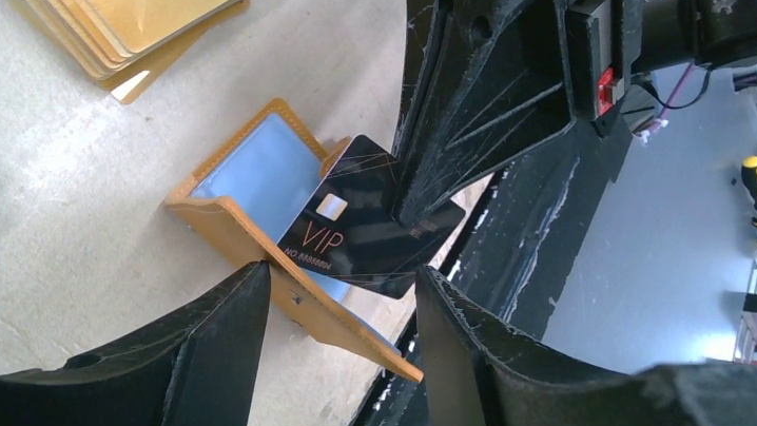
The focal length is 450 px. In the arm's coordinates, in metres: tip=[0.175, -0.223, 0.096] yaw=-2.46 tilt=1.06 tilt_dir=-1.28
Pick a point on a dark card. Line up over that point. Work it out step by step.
Dark card: at (347, 243)
Spot straight below the gripper: (311, 270)
Gap right in the image ≈ 0.013 m
Gap up in the image ≈ 0.010 m
Image right, in the arm's axes = (cos(yaw), sin(yaw)) = (cos(-2.46), sin(-2.46)) = (-0.777, -0.630)
Image up, in the arm's axes = (-sin(yaw), cos(yaw)) = (0.630, -0.777)
Move = gap right × image right + gap up × image up = 0.013 × (-0.777, -0.630) + 0.010 × (0.630, -0.777) = (-0.004, -0.016) m
Goal = tip + move = (0.175, -0.223) + (-0.004, -0.016) = (0.171, -0.239) m
Length of the move = √((-0.004)² + (-0.016)²) = 0.016 m
Lined up already (within 0.02 m)? 0.016 < 0.02, so yes
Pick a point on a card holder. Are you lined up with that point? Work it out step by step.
Card holder: at (235, 180)
Spot straight below the gripper: (311, 270)
Gap right in the image ≈ -0.008 m
Gap up in the image ≈ 0.040 m
Image right, in the arm's axes = (cos(yaw), sin(yaw)) = (cos(-2.46), sin(-2.46)) = (-0.777, -0.630)
Image up, in the arm's axes = (-sin(yaw), cos(yaw)) = (0.630, -0.777)
Move = gap right × image right + gap up × image up = -0.008 × (-0.777, -0.630) + 0.040 × (0.630, -0.777) = (0.031, -0.026) m
Goal = tip + move = (0.175, -0.223) + (0.031, -0.026) = (0.206, -0.249) m
Length of the move = √(0.031² + (-0.026)²) = 0.040 m
Lined up (within 0.02 m)? 0.040 ≥ 0.02, so no
